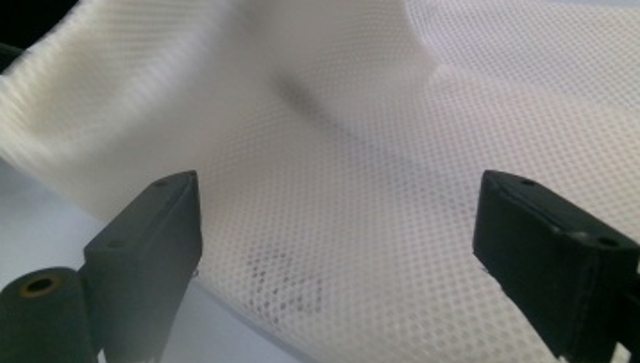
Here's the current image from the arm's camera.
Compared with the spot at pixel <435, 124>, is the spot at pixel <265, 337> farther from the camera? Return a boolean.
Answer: False
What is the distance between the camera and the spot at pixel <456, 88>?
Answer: About 25.2 cm from the camera.
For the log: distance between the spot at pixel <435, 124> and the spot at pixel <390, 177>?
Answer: Roughly 4.8 cm.
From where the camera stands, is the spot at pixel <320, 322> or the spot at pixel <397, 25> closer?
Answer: The spot at pixel <320, 322>, I think.
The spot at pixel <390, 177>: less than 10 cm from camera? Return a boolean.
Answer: False
